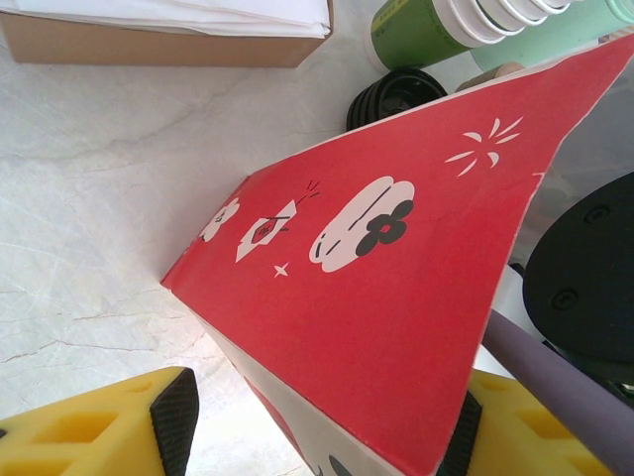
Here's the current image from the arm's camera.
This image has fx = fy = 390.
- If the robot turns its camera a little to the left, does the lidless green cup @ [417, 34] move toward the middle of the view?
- no
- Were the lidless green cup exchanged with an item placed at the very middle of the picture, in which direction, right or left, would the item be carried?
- right
